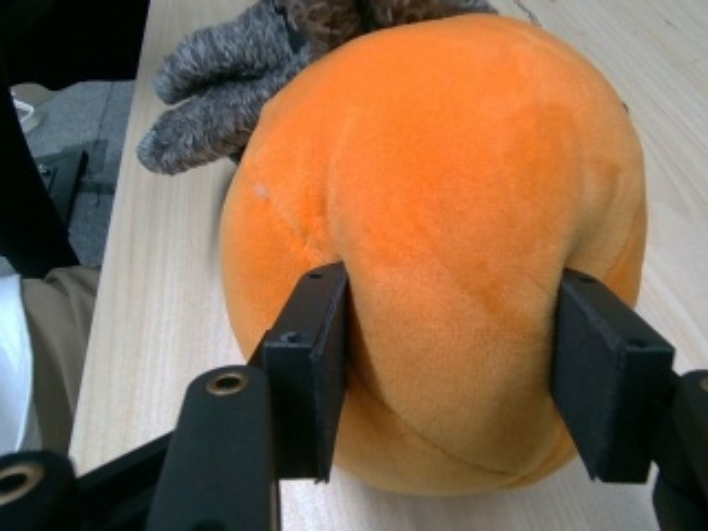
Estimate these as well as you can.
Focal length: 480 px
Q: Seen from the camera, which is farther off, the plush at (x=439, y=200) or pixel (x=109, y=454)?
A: Pixel (x=109, y=454)
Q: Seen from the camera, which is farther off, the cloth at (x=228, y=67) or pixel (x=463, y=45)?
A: The cloth at (x=228, y=67)
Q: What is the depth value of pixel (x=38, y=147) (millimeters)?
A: 1450 mm
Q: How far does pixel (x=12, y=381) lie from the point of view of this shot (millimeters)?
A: 278 mm
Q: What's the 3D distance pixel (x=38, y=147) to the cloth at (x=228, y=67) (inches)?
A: 61.3 in
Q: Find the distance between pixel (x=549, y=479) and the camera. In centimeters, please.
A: 14.6 cm
